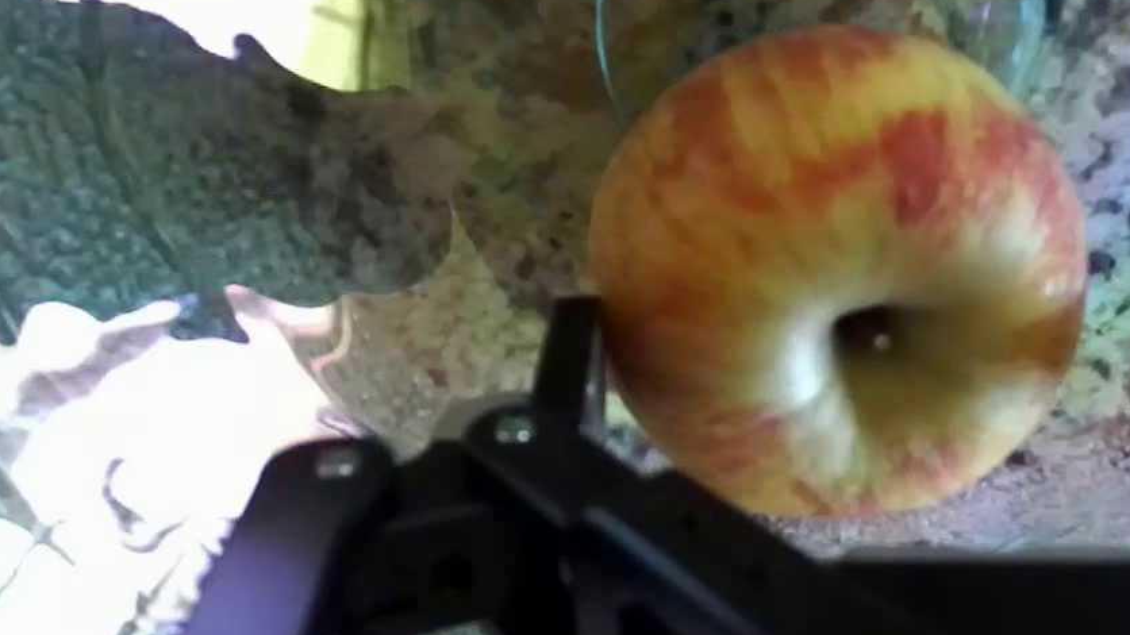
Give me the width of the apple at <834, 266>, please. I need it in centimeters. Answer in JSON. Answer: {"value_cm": 7.3}
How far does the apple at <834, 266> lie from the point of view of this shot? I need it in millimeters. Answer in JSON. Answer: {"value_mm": 136}
